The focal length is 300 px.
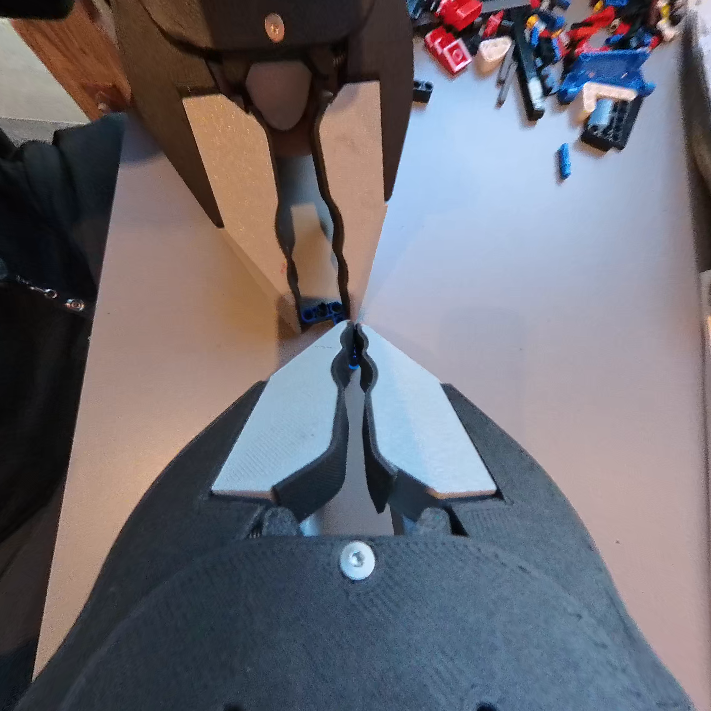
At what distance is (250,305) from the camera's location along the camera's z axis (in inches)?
6.67

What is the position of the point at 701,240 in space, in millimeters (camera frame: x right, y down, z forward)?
(240, -80, 206)

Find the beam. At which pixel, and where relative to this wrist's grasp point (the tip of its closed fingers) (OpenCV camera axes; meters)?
(321, 312), offset (-0.018, -0.010, 0.012)

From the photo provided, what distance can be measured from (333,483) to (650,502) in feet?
0.682

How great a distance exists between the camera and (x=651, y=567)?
167mm

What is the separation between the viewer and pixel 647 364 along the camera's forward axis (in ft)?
0.615

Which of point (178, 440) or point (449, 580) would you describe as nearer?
point (449, 580)

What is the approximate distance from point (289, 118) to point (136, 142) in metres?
0.113

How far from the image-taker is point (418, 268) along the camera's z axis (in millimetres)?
183

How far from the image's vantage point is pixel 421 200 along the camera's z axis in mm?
191

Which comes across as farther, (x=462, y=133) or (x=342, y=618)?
(x=462, y=133)

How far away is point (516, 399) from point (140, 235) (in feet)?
0.776

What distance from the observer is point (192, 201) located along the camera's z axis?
176 mm

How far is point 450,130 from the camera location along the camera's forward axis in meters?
0.201

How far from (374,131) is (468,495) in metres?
0.129

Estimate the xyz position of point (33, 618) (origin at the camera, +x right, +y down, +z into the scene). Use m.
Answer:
(-0.228, 0.186, 0.211)

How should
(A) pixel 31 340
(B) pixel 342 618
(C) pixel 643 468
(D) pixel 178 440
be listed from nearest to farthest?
(B) pixel 342 618 < (D) pixel 178 440 < (C) pixel 643 468 < (A) pixel 31 340

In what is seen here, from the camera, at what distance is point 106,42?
63.8 centimetres
